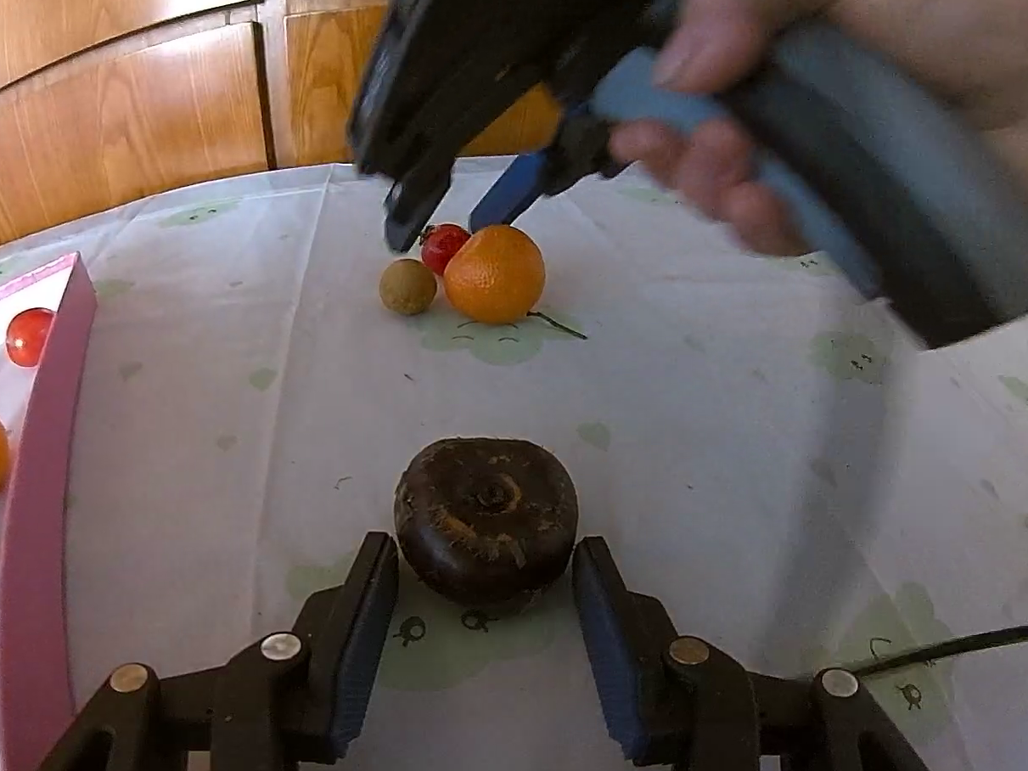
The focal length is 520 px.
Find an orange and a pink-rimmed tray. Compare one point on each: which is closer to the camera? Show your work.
Orange: at (495, 278), depth ≈ 19.1 cm
Pink-rimmed tray: at (52, 408), depth ≈ 12.7 cm
Compare the depths: 12.7 < 19.1
Closer: pink-rimmed tray
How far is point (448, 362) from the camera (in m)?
0.189
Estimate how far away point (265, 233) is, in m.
0.280
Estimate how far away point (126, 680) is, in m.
0.060
